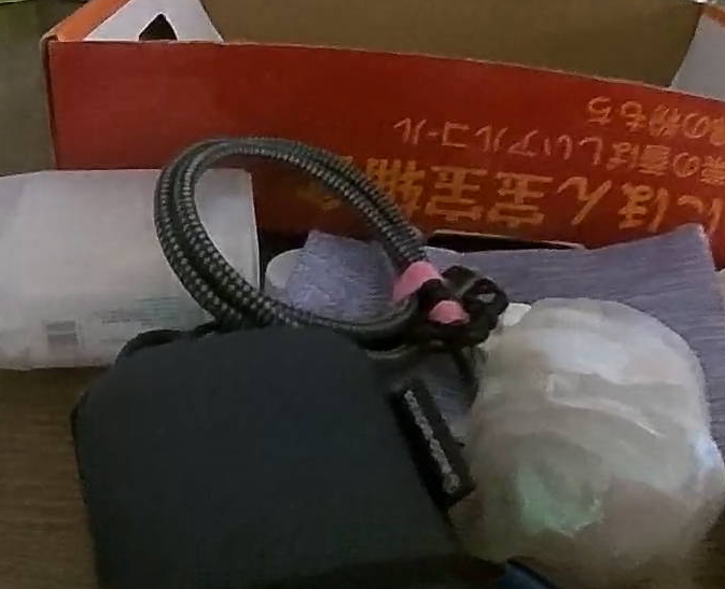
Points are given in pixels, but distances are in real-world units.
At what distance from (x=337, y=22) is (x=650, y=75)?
0.203 m

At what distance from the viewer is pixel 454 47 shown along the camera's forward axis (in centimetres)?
47.3

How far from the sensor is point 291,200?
271 millimetres

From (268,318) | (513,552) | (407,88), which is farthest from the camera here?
(407,88)

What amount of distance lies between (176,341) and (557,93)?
6.03 inches

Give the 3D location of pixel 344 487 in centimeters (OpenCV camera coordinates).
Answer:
(-0.3, 3.7, 15.1)

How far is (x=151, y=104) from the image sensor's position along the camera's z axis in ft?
0.833

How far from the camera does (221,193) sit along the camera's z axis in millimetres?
239

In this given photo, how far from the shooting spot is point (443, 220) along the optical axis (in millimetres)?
285

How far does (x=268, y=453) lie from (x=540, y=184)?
16.3 centimetres

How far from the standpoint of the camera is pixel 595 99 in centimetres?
25.9

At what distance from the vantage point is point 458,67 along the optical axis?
252mm

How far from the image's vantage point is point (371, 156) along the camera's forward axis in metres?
0.270

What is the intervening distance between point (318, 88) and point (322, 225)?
0.155 ft

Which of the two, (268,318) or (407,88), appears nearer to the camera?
(268,318)

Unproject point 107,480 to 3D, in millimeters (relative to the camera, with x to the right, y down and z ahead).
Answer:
(-50, 37, 150)

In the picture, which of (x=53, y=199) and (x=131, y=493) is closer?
(x=131, y=493)

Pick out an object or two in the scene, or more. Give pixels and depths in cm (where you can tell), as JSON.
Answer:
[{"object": "crumpled translucent plastic bag", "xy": [582, 431], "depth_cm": 14.7}, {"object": "white tissue pack", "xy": [74, 270], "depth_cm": 20.8}, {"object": "dark navy soft zip pouch", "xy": [258, 495], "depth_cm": 14.6}, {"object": "pink tie", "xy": [416, 281]}]
